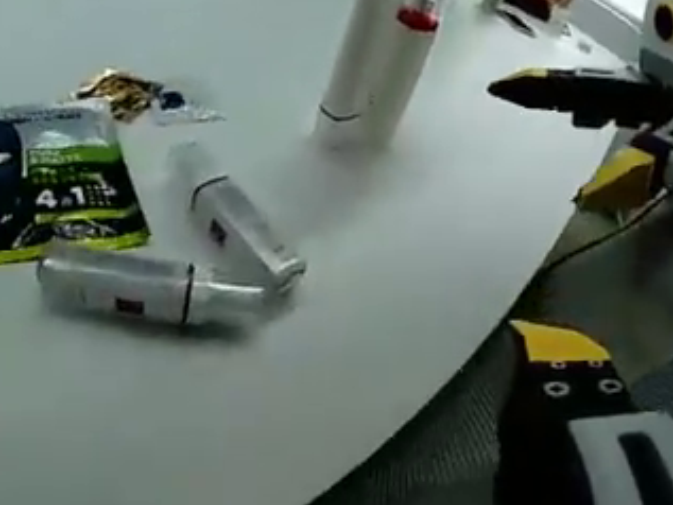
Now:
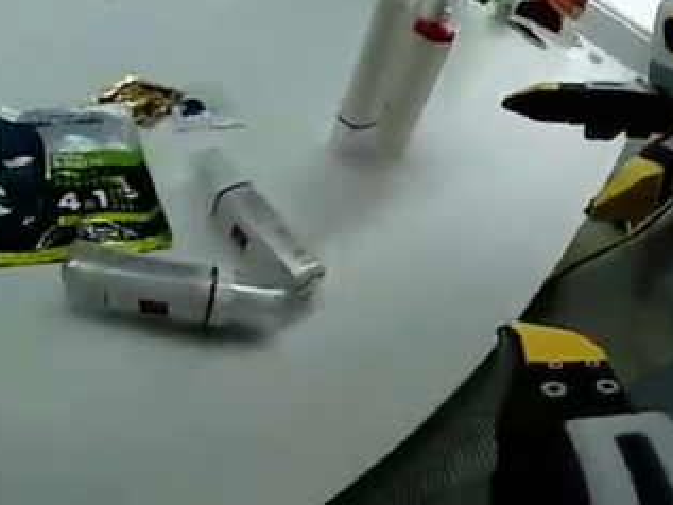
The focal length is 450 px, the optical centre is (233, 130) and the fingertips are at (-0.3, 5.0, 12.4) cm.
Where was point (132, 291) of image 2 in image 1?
[109, 290]
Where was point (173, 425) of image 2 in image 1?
[153, 425]
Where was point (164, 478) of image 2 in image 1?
[146, 478]
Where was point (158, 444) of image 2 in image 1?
[138, 444]
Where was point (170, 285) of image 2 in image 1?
[146, 284]
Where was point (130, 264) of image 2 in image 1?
[107, 262]
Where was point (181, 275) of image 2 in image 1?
[157, 274]
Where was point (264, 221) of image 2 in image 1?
[243, 217]
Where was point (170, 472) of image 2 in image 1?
[152, 472]
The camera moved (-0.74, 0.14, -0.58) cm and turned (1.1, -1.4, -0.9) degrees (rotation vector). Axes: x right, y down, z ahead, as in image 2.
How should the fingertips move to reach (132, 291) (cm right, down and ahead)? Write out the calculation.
Match in image 1: (109, 290)
Lens distortion: too large to triangulate
Estimated depth ~ 22.6 cm
Right of the camera ~ -5.4 cm
Down from the camera ~ 8.6 cm
Offset = (right, down, depth) - fingertips = (-5.4, 8.6, 22.6) - (-0.3, 5.0, 12.4) = (-5.1, 3.6, 10.2) cm
Between the fingers? no
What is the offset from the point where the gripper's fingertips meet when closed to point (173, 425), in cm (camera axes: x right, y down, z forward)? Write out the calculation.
Match in image 1: (153, 425)
Lens distortion: too large to triangulate
Estimated depth ~ 18.9 cm
Right of the camera ~ -3.0 cm
Down from the camera ~ 14.8 cm
Offset = (right, down, depth) - fingertips = (-3.0, 14.8, 18.9) - (-0.3, 5.0, 12.4) = (-2.7, 9.8, 6.5) cm
Between the fingers? no
